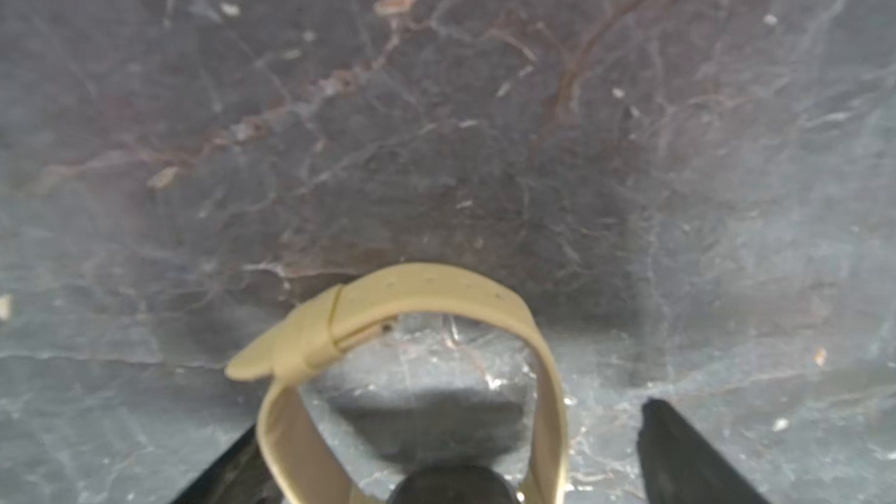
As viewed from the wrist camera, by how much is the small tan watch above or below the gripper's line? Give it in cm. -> 3.5cm up
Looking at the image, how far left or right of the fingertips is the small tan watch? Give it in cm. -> 2.2cm to the left
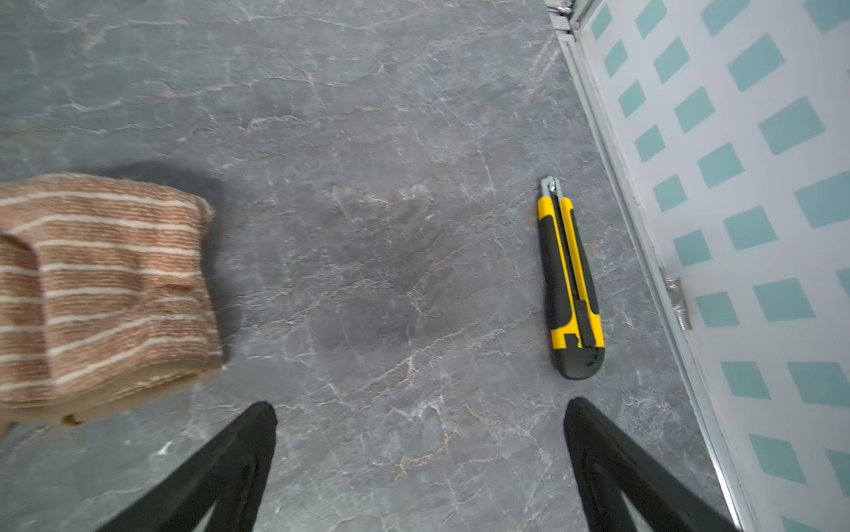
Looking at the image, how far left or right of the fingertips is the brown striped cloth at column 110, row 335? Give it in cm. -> 16.2cm to the left
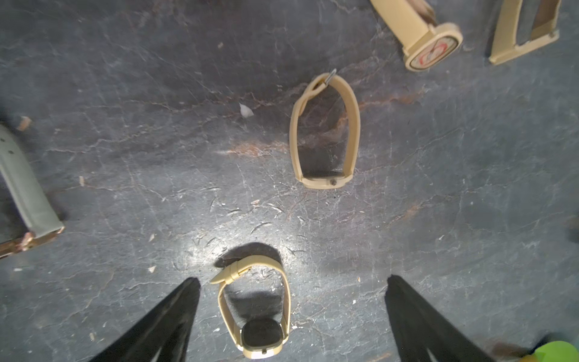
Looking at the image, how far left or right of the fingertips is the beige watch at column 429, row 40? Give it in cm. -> 7.7cm to the right
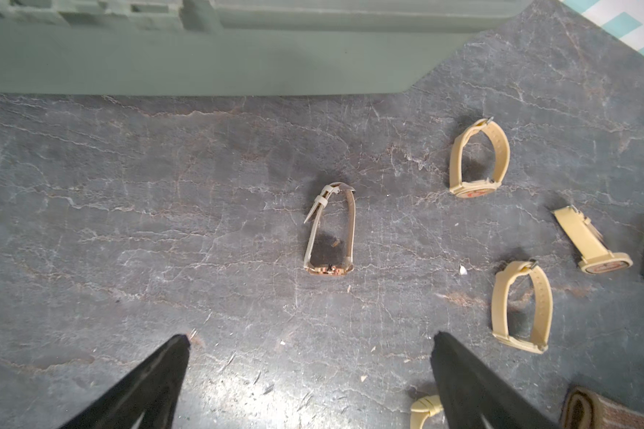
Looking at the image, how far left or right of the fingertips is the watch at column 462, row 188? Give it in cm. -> 13.7cm to the right
